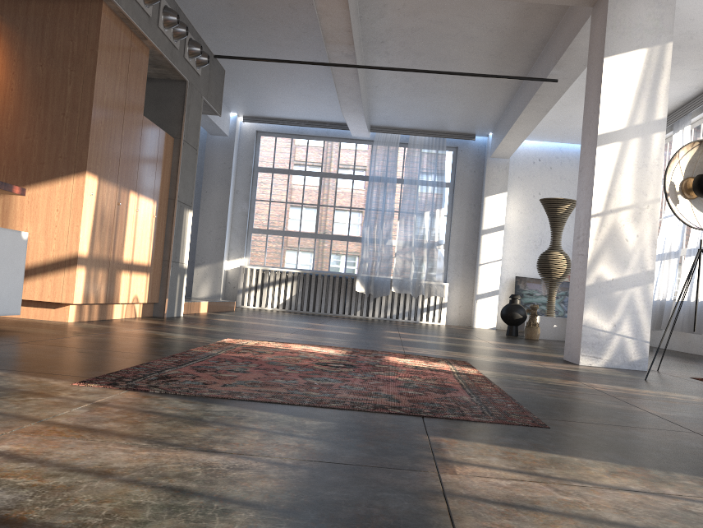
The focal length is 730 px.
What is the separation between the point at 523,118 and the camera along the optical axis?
37.8ft

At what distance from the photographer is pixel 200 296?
1510cm

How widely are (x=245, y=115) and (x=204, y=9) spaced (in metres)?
5.67

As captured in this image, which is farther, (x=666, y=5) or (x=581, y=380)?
(x=666, y=5)

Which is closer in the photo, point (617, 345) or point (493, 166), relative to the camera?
point (617, 345)

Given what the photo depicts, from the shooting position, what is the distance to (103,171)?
6.48m

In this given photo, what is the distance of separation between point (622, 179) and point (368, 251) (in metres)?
8.91

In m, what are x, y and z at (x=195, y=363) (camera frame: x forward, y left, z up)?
(3.74, 0.80, -0.51)

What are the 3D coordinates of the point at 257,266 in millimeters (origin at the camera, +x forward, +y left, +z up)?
(15396, 1980, -45)

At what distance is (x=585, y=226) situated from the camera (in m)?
6.47

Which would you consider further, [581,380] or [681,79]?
[681,79]

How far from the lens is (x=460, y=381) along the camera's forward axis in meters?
4.00

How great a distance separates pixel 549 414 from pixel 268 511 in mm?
1933

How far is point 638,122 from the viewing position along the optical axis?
20.7 ft

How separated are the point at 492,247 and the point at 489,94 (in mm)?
3684

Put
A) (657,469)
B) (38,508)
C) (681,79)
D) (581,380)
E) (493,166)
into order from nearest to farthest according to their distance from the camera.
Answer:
(38,508), (657,469), (581,380), (681,79), (493,166)

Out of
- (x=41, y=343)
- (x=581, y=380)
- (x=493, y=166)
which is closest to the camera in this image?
(x=41, y=343)

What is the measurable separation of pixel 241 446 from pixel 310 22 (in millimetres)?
8570

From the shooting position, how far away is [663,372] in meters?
6.14

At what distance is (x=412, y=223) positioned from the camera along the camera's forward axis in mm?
14986

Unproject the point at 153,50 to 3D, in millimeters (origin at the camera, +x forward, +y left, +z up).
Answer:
(7432, 1991, 2147)

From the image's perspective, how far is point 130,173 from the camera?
281 inches

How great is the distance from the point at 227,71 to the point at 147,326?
683cm
